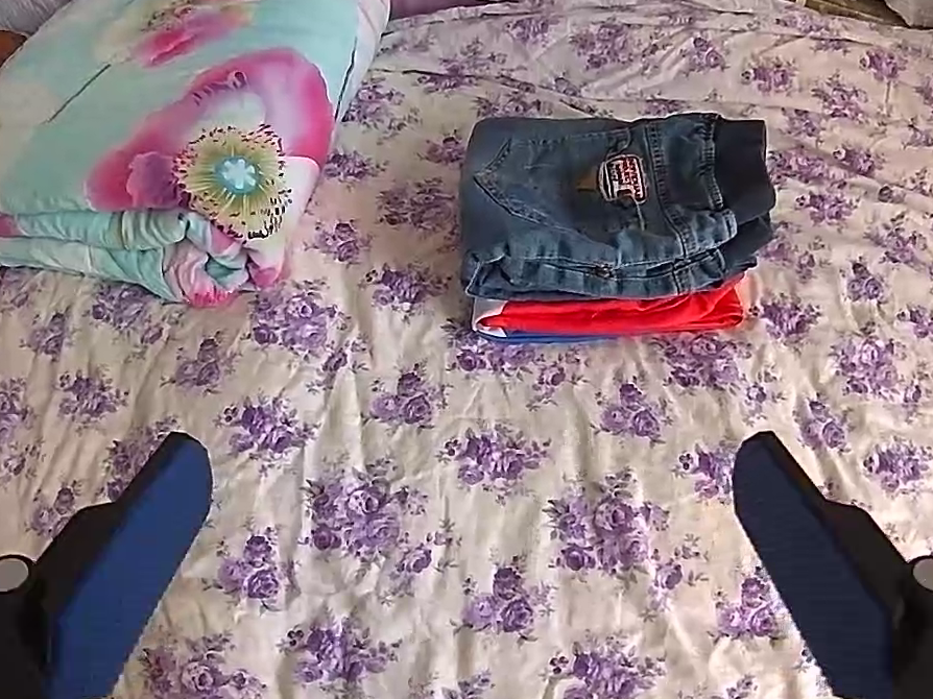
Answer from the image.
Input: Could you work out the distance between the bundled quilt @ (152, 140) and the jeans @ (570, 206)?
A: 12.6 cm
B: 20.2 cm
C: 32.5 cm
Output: C
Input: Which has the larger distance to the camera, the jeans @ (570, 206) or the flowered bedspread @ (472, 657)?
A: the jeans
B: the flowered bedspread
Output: A
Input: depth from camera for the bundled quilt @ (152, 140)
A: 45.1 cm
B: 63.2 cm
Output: A
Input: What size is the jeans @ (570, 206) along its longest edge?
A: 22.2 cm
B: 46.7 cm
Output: A
